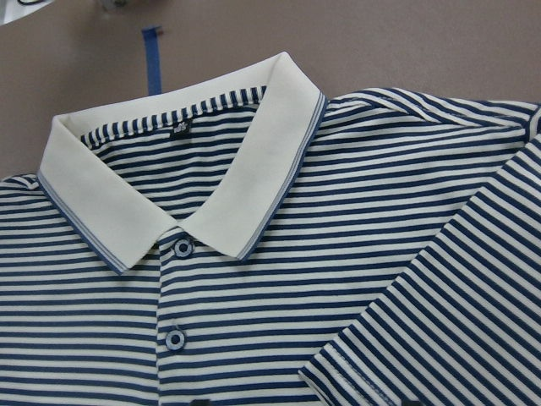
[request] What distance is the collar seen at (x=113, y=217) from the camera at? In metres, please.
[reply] Roughly 0.235 m.
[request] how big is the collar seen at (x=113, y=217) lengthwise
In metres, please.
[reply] I'd put the collar seen at (x=113, y=217) at 0.157 m.
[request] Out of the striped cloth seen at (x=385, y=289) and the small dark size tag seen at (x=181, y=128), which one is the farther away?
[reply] It's the small dark size tag.
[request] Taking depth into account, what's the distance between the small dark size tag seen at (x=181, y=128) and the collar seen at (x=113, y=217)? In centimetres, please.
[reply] My estimate is 6.8 cm.
